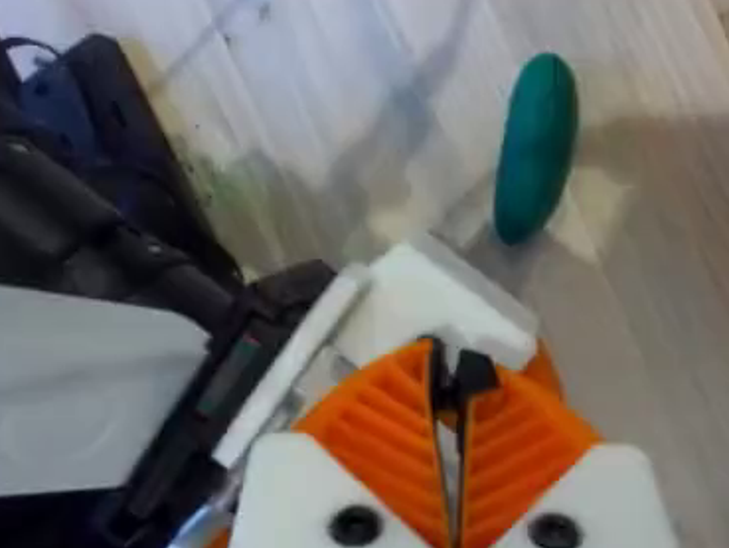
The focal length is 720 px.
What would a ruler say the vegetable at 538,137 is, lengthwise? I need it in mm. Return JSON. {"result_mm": 89}
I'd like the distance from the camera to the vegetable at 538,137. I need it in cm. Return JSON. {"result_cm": 33.5}
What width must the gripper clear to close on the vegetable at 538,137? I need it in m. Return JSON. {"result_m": 0.035}
